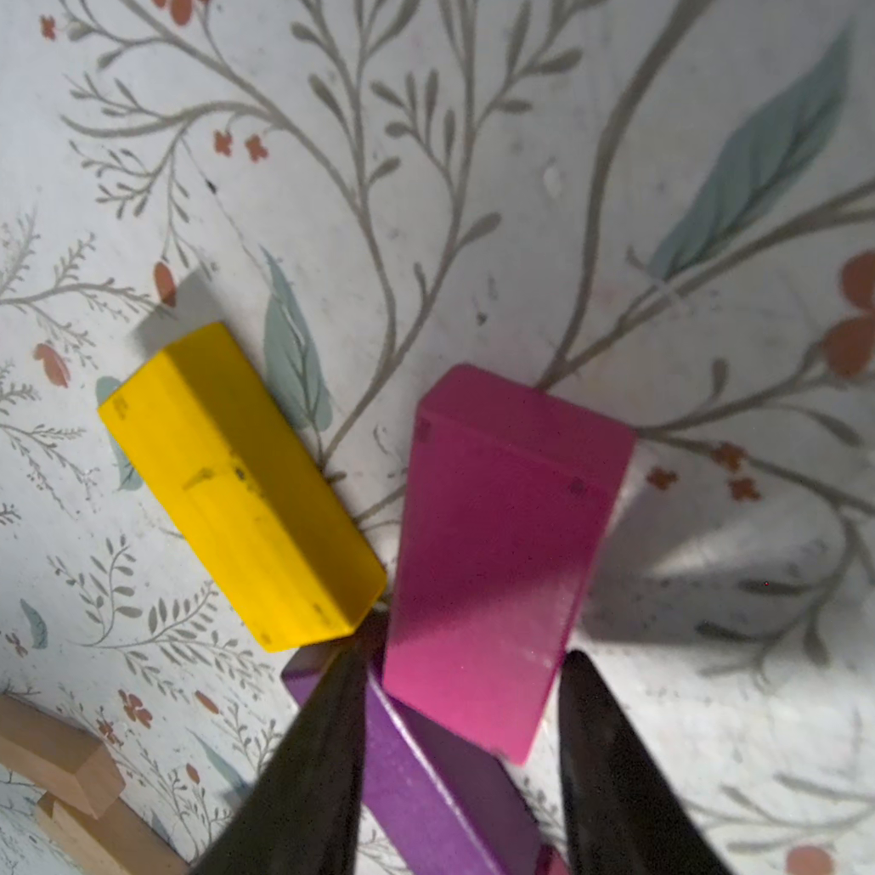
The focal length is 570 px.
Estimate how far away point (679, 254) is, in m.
0.071
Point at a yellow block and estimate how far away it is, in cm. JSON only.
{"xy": [194, 419], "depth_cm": 10.1}
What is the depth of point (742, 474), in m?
0.078
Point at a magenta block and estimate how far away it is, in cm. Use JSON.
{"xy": [516, 471], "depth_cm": 7.6}
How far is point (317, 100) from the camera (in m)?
0.084
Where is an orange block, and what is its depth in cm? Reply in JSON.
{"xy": [35, 744], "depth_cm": 23.3}
